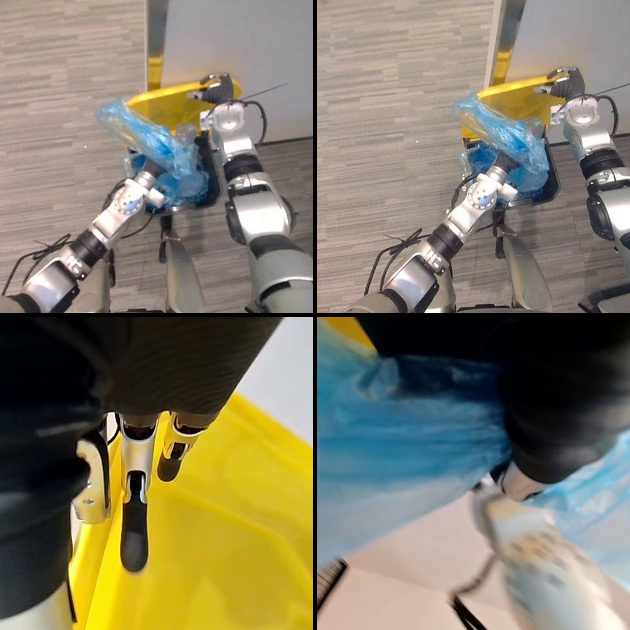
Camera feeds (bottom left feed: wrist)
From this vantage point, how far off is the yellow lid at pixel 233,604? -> 217 mm.
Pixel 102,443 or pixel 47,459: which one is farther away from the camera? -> Pixel 102,443.
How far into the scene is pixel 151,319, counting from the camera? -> 55 mm.
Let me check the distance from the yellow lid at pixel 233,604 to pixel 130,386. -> 212 mm.
